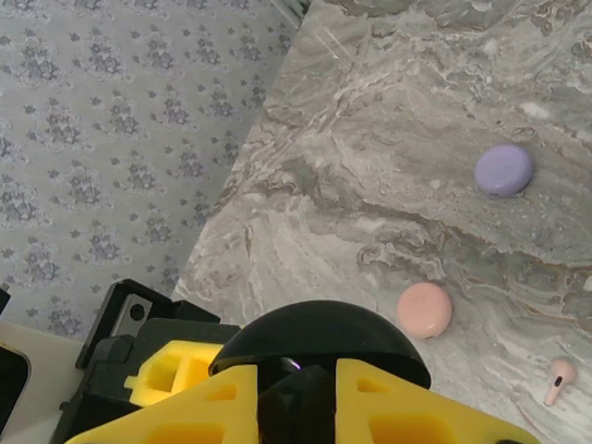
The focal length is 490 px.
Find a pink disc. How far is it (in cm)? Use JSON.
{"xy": [426, 309], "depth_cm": 42.1}
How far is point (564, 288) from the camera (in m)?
0.374
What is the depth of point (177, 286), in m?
0.712
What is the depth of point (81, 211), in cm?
68.6
